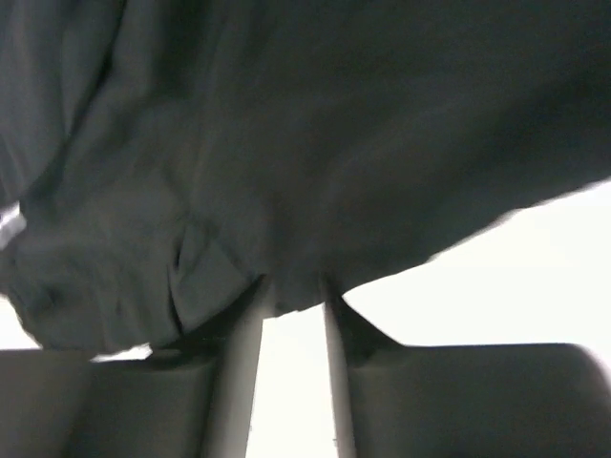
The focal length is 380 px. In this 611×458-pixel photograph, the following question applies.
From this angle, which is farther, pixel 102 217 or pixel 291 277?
pixel 102 217

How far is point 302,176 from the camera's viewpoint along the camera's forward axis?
0.184 meters

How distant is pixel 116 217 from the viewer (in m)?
0.262

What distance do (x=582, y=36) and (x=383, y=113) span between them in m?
0.068

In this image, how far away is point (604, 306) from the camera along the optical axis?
0.145 metres

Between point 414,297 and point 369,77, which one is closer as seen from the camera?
point 369,77

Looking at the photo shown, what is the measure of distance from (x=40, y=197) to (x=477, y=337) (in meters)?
0.326

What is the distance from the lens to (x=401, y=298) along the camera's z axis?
197 millimetres

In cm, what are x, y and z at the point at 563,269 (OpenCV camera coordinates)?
(10.3, 1.6, 14.8)

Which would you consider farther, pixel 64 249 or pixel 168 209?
pixel 64 249

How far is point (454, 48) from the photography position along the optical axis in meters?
0.136

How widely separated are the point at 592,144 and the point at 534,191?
0.023 meters

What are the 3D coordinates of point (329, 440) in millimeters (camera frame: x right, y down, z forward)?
(18, 156, 274)

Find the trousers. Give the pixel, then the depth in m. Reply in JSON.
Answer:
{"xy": [315, 162], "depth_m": 0.178}

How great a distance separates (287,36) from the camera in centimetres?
16.4

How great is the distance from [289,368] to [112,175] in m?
0.181

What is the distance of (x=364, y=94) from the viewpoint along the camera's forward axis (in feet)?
0.519

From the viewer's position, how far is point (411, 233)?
0.166m
